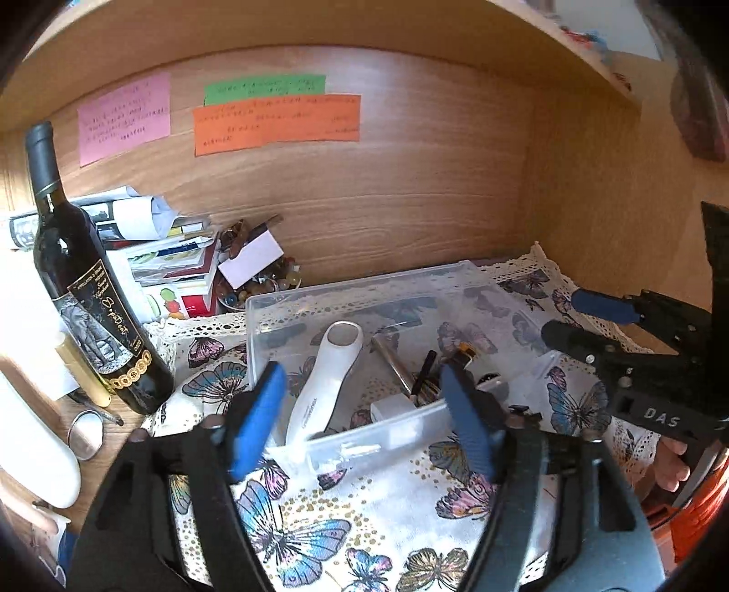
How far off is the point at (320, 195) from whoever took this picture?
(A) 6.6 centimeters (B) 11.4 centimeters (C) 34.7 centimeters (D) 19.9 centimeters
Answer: (C)
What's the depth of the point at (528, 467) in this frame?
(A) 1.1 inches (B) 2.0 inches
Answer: (B)
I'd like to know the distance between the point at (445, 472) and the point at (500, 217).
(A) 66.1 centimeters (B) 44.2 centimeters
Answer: (B)
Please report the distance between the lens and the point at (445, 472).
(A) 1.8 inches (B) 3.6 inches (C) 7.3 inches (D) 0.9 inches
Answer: (C)
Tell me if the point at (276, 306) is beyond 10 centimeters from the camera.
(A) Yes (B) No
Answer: (A)
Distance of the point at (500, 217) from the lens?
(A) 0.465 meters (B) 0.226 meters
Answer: (A)
